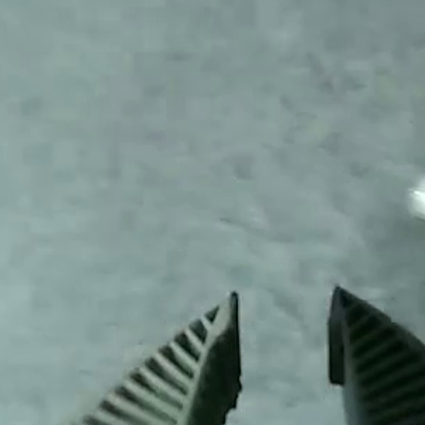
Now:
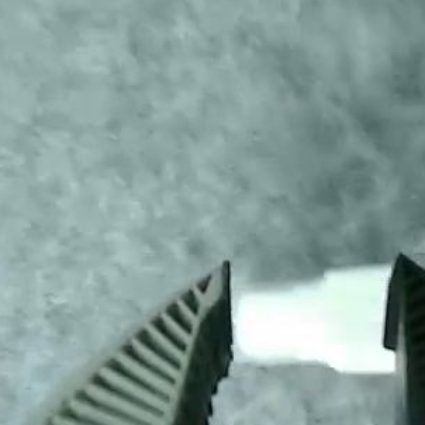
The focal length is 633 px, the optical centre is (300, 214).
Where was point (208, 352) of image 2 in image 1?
on the gripper
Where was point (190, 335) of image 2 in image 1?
on the gripper
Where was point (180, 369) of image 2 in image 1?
on the gripper
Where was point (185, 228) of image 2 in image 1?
hidden
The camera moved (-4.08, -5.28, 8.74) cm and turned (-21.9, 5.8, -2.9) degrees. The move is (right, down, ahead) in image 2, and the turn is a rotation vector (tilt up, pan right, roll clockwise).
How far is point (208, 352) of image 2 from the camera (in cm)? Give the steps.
In image 1: it moves with the camera, so can't triangulate
Depth by eye ≈ 11.0 cm
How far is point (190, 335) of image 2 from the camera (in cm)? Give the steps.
In image 1: it moves with the camera, so can't triangulate
Depth by eye ≈ 10.6 cm
